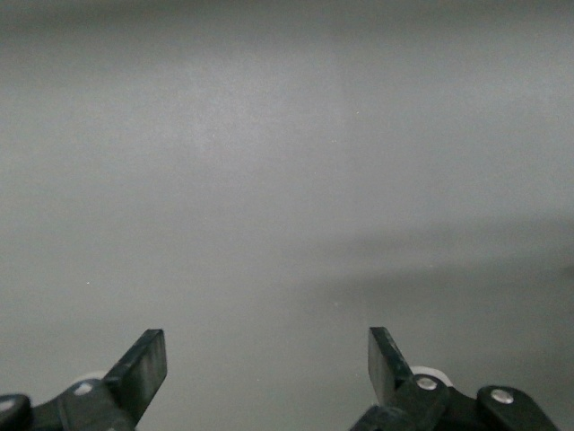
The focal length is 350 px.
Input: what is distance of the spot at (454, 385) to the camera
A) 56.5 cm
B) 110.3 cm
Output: A
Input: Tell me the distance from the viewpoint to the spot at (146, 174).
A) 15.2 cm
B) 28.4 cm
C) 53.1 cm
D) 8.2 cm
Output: C
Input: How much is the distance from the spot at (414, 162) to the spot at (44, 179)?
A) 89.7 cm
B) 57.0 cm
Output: B
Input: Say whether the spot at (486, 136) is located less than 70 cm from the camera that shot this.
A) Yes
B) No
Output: A
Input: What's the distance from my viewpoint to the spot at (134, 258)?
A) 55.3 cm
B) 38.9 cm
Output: A
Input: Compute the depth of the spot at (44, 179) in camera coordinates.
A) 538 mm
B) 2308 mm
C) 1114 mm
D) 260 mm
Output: A
